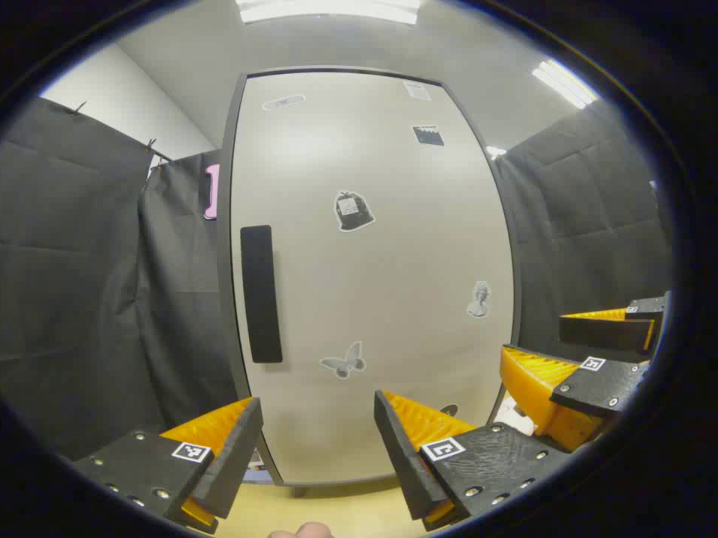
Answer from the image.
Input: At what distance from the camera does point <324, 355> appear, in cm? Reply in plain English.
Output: That's 24.1 centimeters.
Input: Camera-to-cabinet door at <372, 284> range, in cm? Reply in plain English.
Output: It's 25.7 centimeters away.
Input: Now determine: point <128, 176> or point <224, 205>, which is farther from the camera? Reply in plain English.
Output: Looks like point <128, 176>.
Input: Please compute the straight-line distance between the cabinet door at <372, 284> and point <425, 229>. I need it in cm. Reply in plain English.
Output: Close to 9.9 centimeters.
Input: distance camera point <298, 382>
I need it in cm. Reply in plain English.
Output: It's 23.3 centimeters away.
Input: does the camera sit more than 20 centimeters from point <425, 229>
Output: yep
